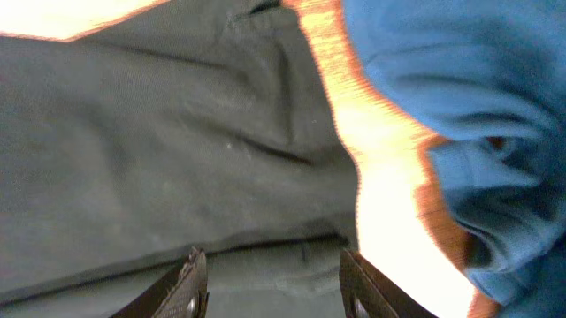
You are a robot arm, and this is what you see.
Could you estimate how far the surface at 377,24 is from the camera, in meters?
About 0.176 m.
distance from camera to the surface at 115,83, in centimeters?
Approximately 16.4 cm.
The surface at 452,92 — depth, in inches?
About 6.9 in.
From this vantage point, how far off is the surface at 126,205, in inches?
6.6 in, roughly.
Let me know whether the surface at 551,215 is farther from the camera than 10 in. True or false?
False
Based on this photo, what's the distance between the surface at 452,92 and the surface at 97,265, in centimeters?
23.7 cm or so.
